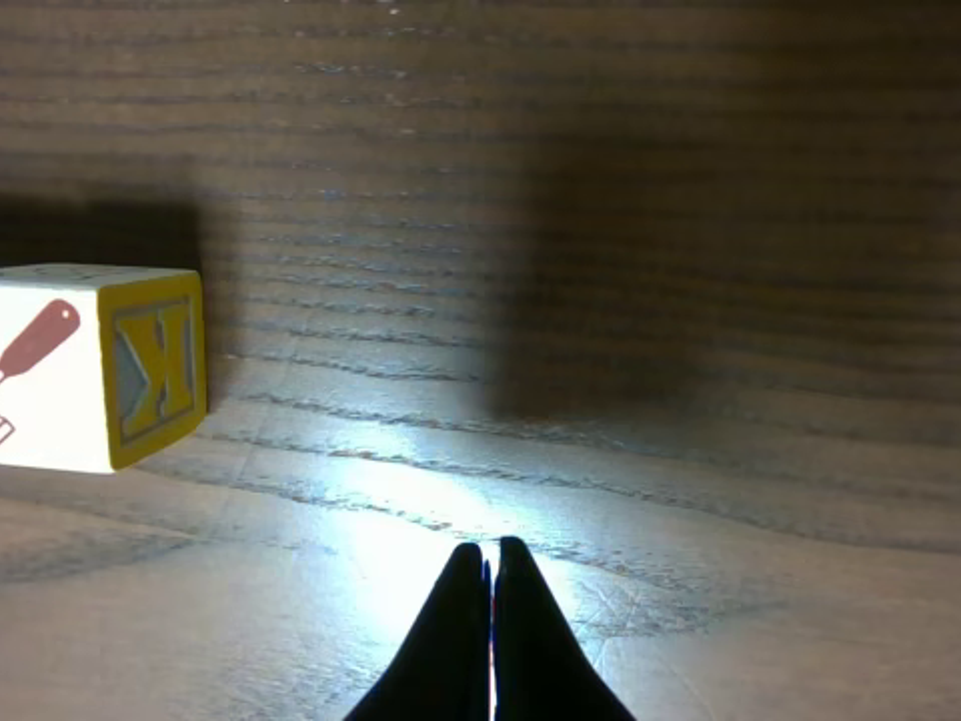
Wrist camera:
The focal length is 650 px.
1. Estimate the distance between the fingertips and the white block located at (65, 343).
I'd put it at 7.2 centimeters.
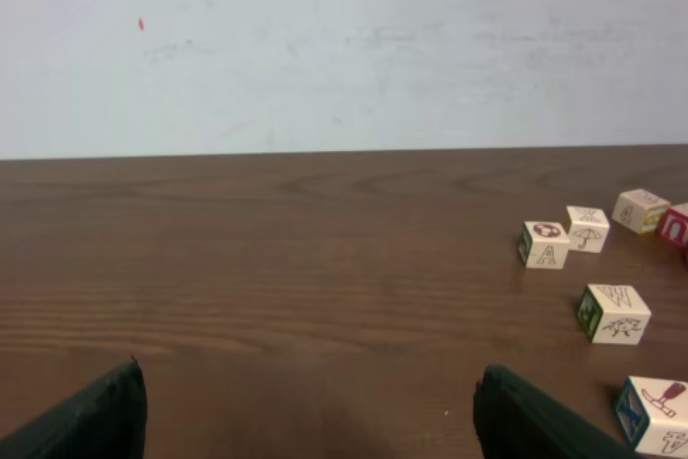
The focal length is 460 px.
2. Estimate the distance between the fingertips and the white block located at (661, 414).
I'd put it at 24.2 centimeters.
